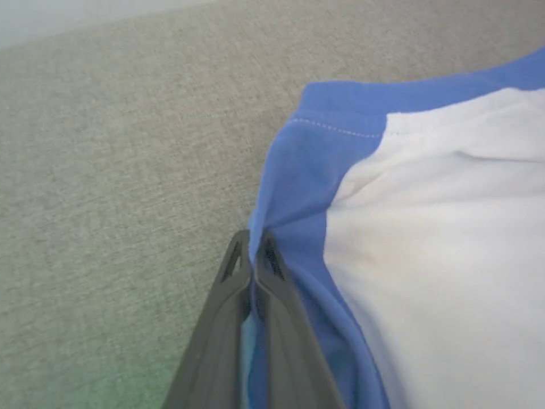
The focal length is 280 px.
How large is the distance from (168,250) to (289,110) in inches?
4.06

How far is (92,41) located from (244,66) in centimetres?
10.3

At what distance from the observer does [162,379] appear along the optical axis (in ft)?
0.332

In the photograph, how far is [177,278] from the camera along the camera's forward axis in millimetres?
116

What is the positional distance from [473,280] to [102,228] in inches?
6.39

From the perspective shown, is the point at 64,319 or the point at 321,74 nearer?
the point at 64,319

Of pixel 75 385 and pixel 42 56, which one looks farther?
pixel 42 56

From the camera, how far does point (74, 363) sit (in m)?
0.099

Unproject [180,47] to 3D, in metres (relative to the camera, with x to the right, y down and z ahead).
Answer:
(-0.062, -0.106, 0.181)

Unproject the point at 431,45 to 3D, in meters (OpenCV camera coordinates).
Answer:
(0.122, -0.122, 0.211)

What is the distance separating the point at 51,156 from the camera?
0.137 m

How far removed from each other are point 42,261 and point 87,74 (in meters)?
0.119

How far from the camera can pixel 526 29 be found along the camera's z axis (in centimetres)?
23.9

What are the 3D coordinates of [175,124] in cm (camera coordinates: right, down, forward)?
(-5.5, -4.5, 15.3)

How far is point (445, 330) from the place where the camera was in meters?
0.111

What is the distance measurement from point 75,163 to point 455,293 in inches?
7.34

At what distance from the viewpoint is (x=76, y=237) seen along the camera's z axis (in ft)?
0.389

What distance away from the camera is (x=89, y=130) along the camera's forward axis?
146 mm

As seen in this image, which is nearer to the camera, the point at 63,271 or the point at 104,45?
the point at 63,271

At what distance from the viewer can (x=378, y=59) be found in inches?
7.69

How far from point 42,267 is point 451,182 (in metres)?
0.184
